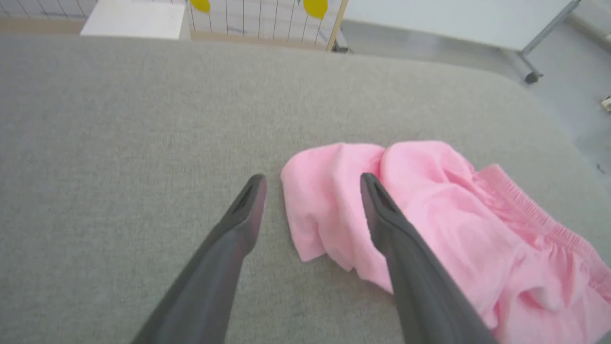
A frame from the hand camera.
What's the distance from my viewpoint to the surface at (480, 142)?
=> 31.0 centimeters
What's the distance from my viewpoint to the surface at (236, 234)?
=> 8.1 centimeters
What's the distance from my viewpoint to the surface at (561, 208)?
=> 29.9 centimeters
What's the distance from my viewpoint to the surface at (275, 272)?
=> 17.6 centimeters
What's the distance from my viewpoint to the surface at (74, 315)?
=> 13.8 centimeters
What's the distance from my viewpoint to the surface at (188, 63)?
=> 25.3 centimeters
